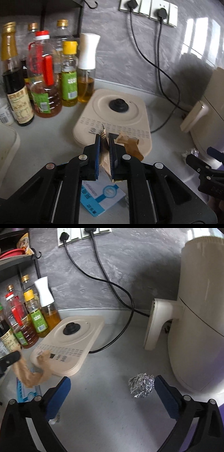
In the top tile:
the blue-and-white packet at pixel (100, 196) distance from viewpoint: 121 millimetres
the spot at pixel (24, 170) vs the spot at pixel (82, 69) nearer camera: the spot at pixel (24, 170)
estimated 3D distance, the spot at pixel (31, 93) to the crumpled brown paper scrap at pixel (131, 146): 247 millimetres
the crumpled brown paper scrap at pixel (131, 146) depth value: 156 millimetres
